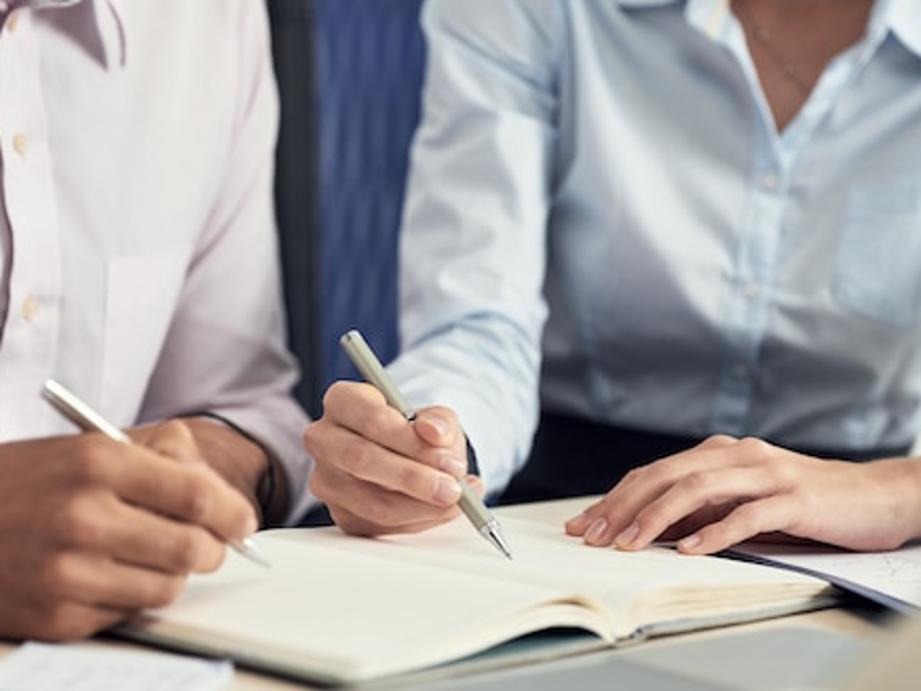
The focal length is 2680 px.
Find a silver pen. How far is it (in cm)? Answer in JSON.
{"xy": [402, 406], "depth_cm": 127.5}
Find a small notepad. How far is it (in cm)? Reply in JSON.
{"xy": [87, 683], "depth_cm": 98.6}
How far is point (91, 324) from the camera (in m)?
1.496
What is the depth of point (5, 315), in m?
1.440
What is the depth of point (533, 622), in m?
1.056
